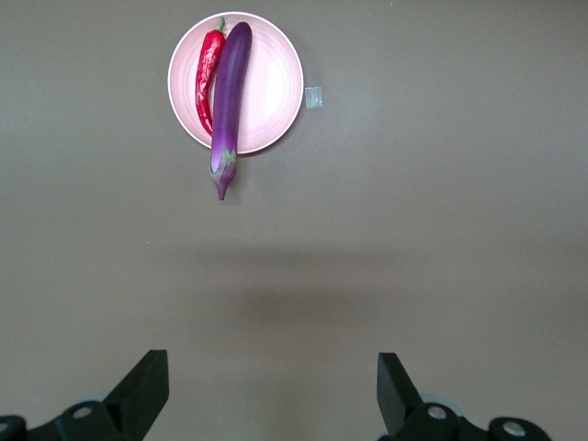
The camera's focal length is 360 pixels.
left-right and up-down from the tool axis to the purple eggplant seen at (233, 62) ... left: 7.8 centimetres, up: 25.8 centimetres
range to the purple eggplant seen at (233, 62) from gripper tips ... 44.2 centimetres
